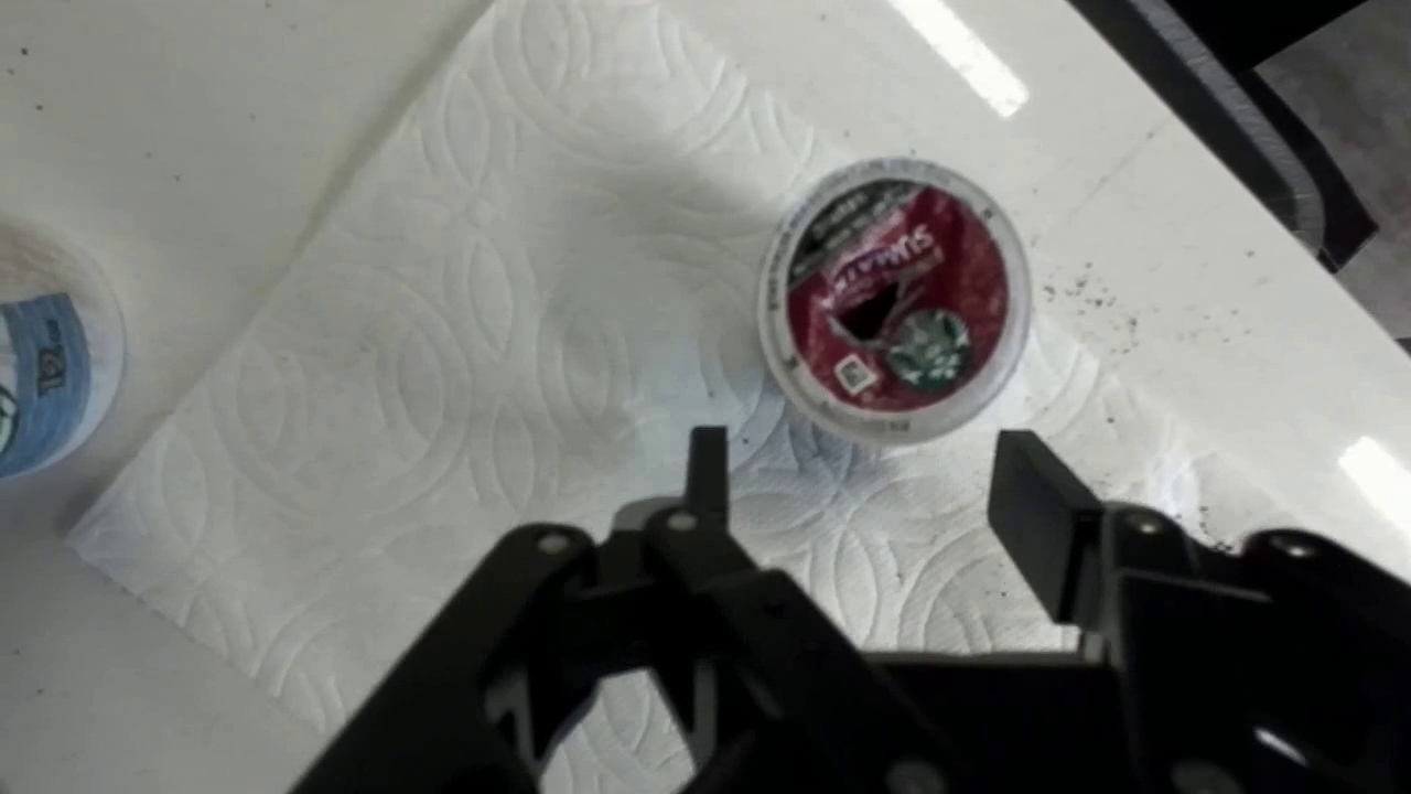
From this photo, how wide is the small coffee pod at (938, 248), in m?
Answer:
around 0.048 metres
Between the white paper towel sheet at (442, 364) and the small coffee pod at (938, 248), which is further from where the shot was taken?
Answer:
the white paper towel sheet
Distance, the small coffee pod at (938, 248) to the blue label at (51, 374), in m?
Answer:
around 0.174 metres
